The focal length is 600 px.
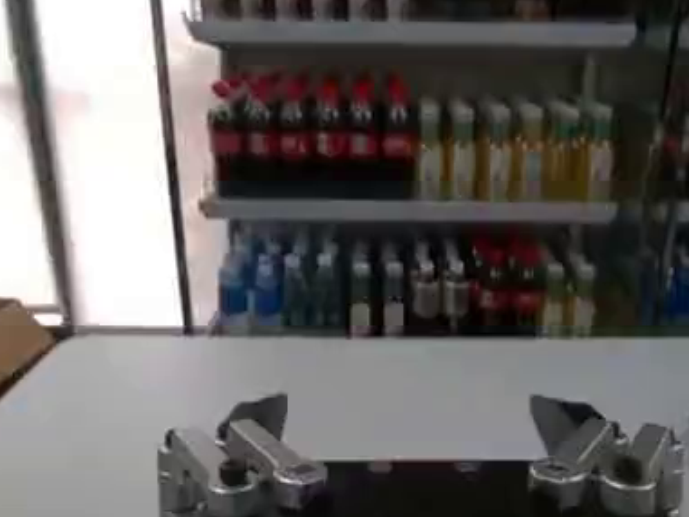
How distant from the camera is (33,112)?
1875mm

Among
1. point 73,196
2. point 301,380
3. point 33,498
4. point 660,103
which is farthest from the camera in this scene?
point 73,196

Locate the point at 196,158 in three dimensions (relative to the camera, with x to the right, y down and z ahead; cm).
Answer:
(-43.3, -29.4, 177.9)

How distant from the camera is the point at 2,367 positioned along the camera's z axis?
1788 millimetres

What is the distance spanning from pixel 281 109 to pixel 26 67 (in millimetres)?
1053

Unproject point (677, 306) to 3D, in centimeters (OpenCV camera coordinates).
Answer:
(75.3, 10.9, 130.5)

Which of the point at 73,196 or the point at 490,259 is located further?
the point at 73,196

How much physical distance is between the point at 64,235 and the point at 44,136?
323 mm

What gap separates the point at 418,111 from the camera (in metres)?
1.257

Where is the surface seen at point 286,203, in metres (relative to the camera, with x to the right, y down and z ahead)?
(-0.118, -0.114, 1.244)

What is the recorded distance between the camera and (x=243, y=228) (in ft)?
5.155

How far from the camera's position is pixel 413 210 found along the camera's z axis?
4.071 ft

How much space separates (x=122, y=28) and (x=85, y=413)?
1634 mm

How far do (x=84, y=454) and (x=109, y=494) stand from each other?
49mm

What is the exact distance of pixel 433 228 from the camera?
1.506 m

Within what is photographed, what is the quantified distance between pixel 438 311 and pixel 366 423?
943 millimetres

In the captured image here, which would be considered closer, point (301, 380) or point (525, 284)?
point (301, 380)

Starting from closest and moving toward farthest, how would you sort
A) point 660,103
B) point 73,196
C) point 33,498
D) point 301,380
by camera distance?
point 33,498, point 301,380, point 660,103, point 73,196

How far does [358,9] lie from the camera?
1.186 metres

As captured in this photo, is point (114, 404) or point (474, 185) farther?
point (474, 185)

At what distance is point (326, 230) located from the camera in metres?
1.488

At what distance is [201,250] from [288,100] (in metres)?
0.760

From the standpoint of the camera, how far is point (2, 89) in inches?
74.47
